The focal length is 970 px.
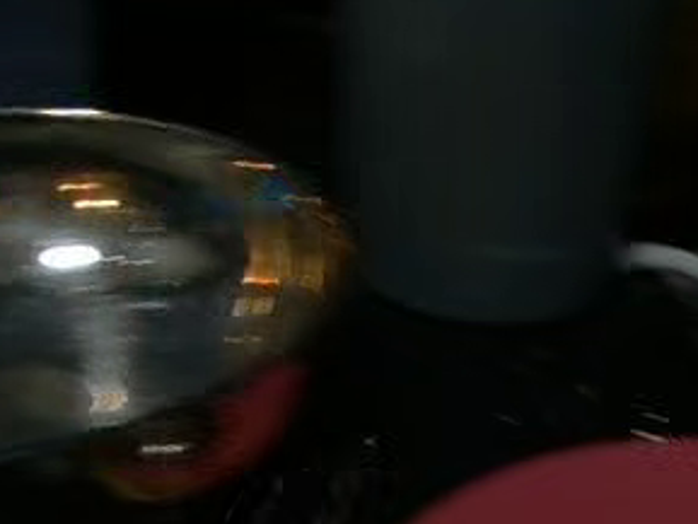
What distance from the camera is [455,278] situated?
35.9 centimetres

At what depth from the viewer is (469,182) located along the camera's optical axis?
341mm

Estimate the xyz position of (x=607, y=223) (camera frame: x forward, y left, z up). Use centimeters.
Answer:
(36.1, -9.8, 1.5)

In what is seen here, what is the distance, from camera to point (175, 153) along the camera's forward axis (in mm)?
299

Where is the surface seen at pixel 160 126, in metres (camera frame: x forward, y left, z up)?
(0.306, 0.056, 0.040)

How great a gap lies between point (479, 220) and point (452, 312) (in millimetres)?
39

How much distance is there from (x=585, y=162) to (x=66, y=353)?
18.4 centimetres

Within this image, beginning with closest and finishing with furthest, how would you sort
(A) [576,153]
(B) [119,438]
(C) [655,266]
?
(B) [119,438] < (A) [576,153] < (C) [655,266]

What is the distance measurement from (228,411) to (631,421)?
0.562 feet

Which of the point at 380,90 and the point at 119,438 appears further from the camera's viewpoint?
the point at 380,90

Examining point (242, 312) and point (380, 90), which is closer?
point (242, 312)

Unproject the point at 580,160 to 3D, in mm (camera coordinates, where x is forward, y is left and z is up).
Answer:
(338, -81, 36)

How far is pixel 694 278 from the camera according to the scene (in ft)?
1.37

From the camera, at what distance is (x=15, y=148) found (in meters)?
0.29

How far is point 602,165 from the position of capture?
34.3 cm

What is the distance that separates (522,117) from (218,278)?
118mm

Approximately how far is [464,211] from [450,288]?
1.26 inches

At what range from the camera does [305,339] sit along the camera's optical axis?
0.731 feet

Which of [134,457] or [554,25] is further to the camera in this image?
[554,25]

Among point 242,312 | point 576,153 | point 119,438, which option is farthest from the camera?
point 576,153

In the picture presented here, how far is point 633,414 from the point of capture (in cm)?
32.5

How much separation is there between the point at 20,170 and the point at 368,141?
0.12 metres

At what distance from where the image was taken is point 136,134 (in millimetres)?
304
